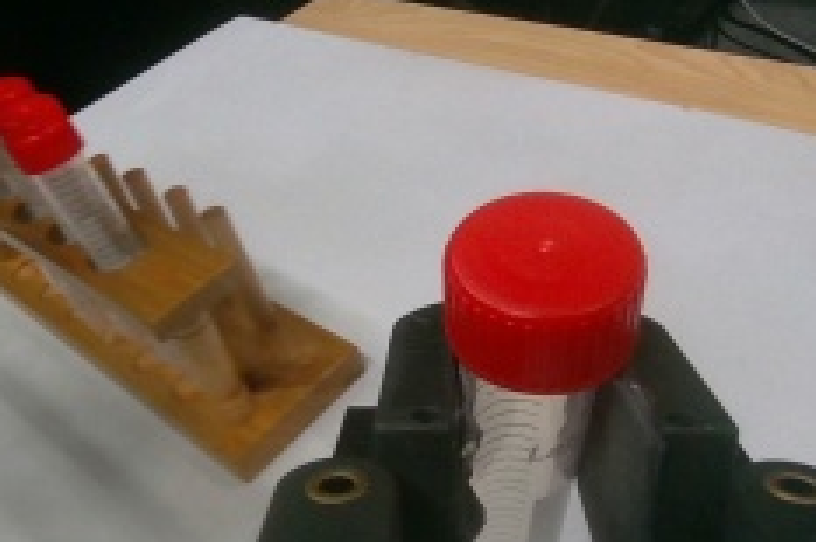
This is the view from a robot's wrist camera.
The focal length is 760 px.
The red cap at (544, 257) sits 7 centimeters from the camera.
